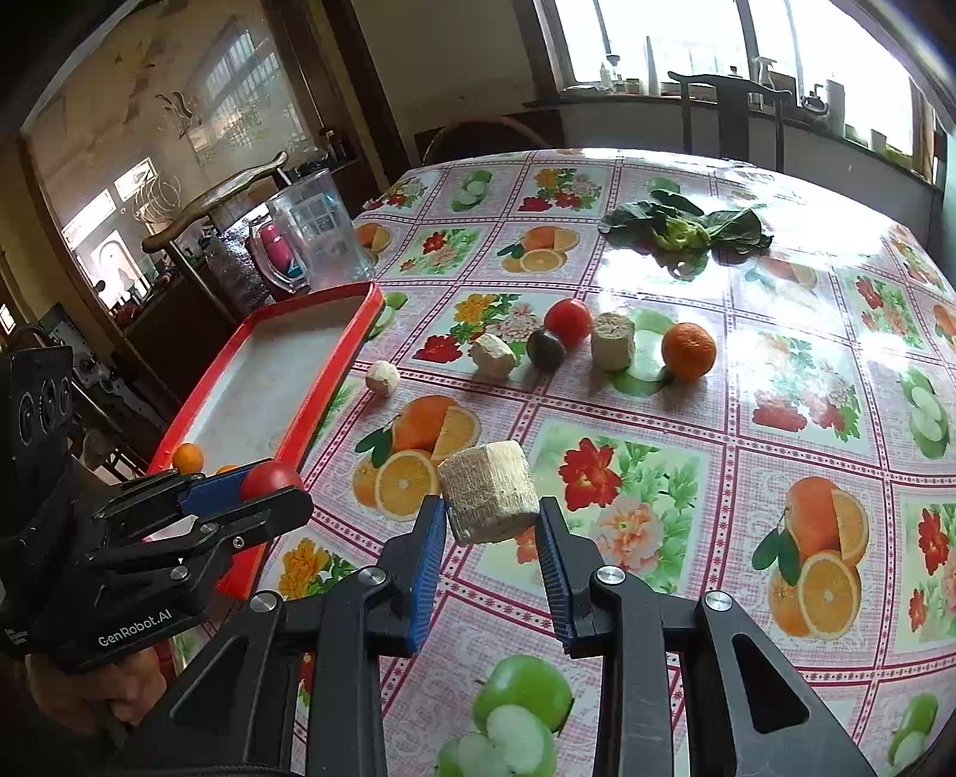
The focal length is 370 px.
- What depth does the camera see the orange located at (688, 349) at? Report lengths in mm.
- About 191 mm from the camera.
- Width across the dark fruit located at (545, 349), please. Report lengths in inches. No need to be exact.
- About 1 in, judging by the image.
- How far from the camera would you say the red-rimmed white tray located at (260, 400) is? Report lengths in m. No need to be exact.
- Somewhere near 0.31 m.
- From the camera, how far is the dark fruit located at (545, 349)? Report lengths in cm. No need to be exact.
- Estimated at 23 cm.
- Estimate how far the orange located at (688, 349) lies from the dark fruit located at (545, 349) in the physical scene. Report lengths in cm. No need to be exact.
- They're about 9 cm apart.
